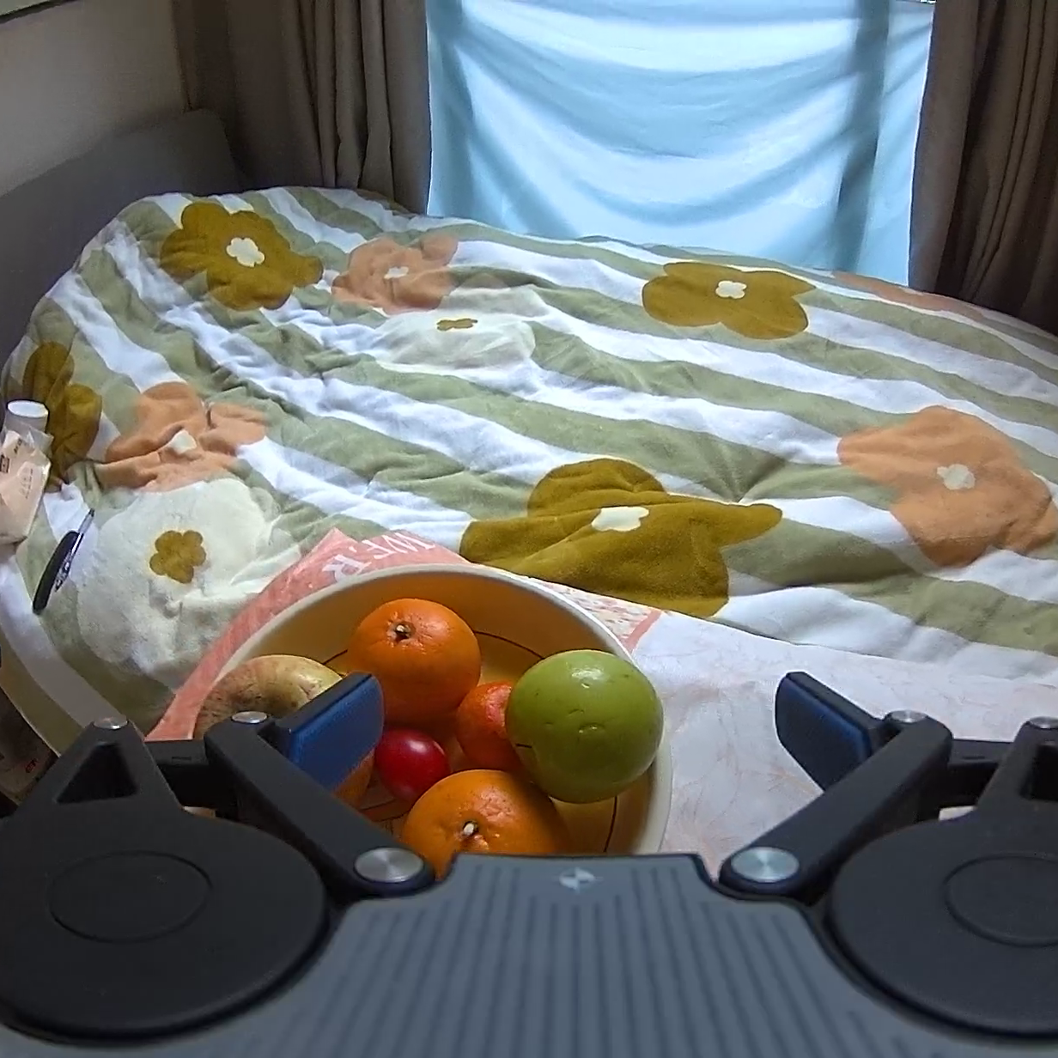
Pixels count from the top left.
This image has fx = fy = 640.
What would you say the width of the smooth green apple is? 2.1 inches
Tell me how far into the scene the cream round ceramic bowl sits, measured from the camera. 8.3 inches
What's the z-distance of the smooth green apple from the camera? 7.9 inches
